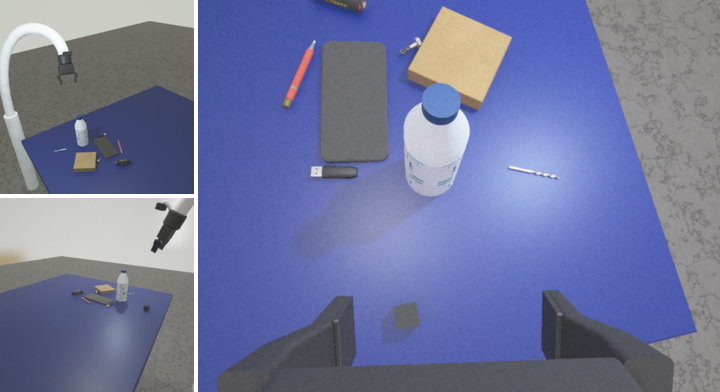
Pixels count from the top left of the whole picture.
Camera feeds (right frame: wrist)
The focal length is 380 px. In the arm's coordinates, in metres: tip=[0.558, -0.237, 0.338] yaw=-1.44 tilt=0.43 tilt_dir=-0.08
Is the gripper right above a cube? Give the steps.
Cube: at (406, 315)
Going straight down, the gripper lands at: (423, 311)
Error right in the image ≈ -0.018 m
Error up in the image ≈ -0.003 m
Image right, in the arm's axes = (cos(yaw), sin(yaw)) = (cos(-1.44), sin(-1.44)) = (0.130, -0.991)
Image up, in the arm's axes = (-sin(yaw), cos(yaw)) = (0.991, 0.130)
Move = error right * image right + error up * image up = -0.018 * (0.130, -0.991) + (-0.003) * (0.991, 0.130) = (-0.005, 0.017) m
Target = tip + move = (0.558, -0.237) + (-0.005, 0.017) = (0.553, -0.220) m
Length of the move = sqrt((-0.005)^2 + 0.017^2) = 0.018 m
Lined up (within 0.02 m)? 0.018 < 0.02, so yes
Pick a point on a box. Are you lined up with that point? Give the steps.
Box: at (460, 57)
Going straight down, the gripper lands at: (423, 311)
Error right in the image ≈ 0.046 m
Error up in the image ≈ 0.304 m
Image right, in the arm's axes = (cos(yaw), sin(yaw)) = (cos(-1.44), sin(-1.44)) = (0.130, -0.991)
Image up, in the arm's axes = (-sin(yaw), cos(yaw)) = (0.991, 0.130)
Move = error right * image right + error up * image up = 0.046 * (0.130, -0.991) + 0.304 * (0.991, 0.130) = (0.307, -0.006) m
Target = tip + move = (0.558, -0.237) + (0.307, -0.006) = (0.865, -0.243) m
Length of the move = sqrt(0.307^2 + (-0.006)^2) = 0.307 m
Lined up (within 0.02 m)? 0.307 >= 0.02, so no
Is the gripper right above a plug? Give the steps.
Plug: at (334, 173)
Going straight down, the gripper lands at: (423, 311)
Error right in the image ≈ -0.100 m
Error up in the image ≈ 0.153 m
Image right, in the arm's axes = (cos(yaw), sin(yaw)) = (cos(-1.44), sin(-1.44)) = (0.130, -0.991)
Image up, in the arm's axes = (-sin(yaw), cos(yaw)) = (0.991, 0.130)
Move = error right * image right + error up * image up = -0.100 * (0.130, -0.991) + 0.153 * (0.991, 0.130) = (0.139, 0.119) m
Target = tip + move = (0.558, -0.237) + (0.139, 0.119) = (0.697, -0.118) m
Length of the move = sqrt(0.139^2 + 0.119^2) = 0.183 m
Lined up (within 0.02 m)? 0.183 >= 0.02, so no
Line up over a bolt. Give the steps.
Bolt: at (412, 46)
Going straight down, the gripper lands at: (423, 311)
Error right in the image ≈ -0.013 m
Error up in the image ≈ 0.325 m
Image right, in the arm's axes = (cos(yaw), sin(yaw)) = (cos(-1.44), sin(-1.44)) = (0.130, -0.991)
Image up, in the arm's axes = (-sin(yaw), cos(yaw)) = (0.991, 0.130)
Move = error right * image right + error up * image up = -0.013 * (0.130, -0.991) + 0.325 * (0.991, 0.130) = (0.320, 0.055) m
Target = tip + move = (0.558, -0.237) + (0.320, 0.055) = (0.878, -0.182) m
Length of the move = sqrt(0.320^2 + 0.055^2) = 0.325 m
Already lined up (within 0.02 m)? 0.325 >= 0.02, so no
